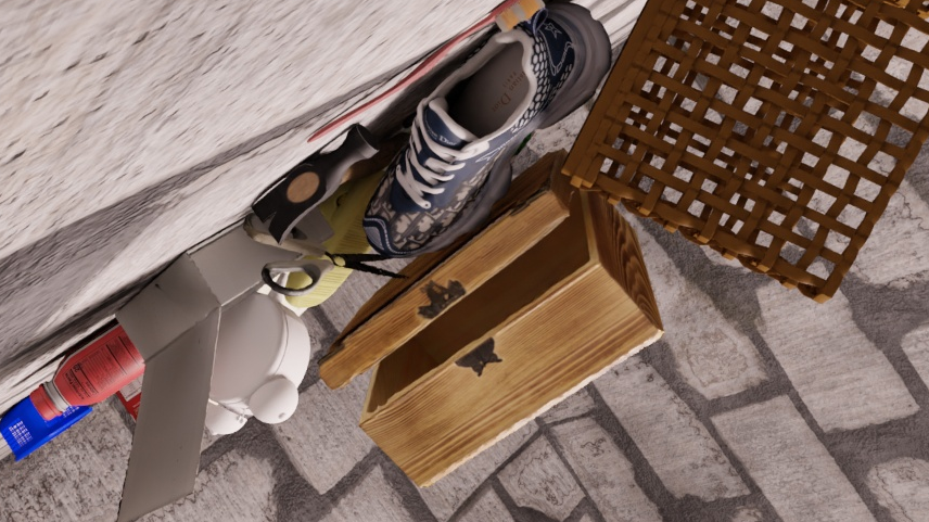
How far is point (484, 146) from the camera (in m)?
0.760
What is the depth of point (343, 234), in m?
1.076
